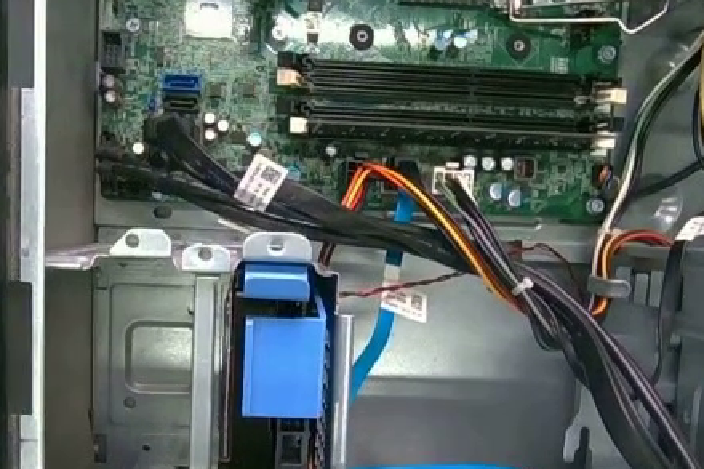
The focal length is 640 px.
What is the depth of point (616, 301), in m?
0.288
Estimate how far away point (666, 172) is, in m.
0.318
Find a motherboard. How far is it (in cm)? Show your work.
Pixel: (327, 28)
Endpoints: (100, 55), (618, 55)
Size in the image = 618 - 100 = 518 px
True size: about 24.4 cm
Depth = focal length * true size / size in the image = 640 * 24.4 / 518 = 30.1 cm
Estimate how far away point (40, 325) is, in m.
0.152
